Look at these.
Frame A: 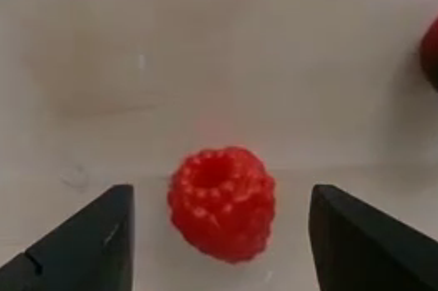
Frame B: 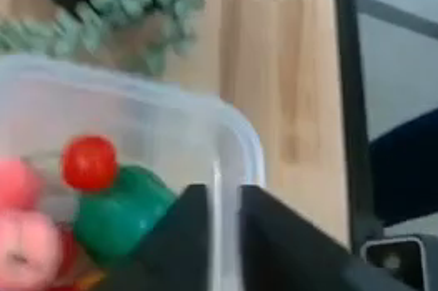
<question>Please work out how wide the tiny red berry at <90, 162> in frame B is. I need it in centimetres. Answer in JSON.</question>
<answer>{"estimate_cm": 2.3}</answer>
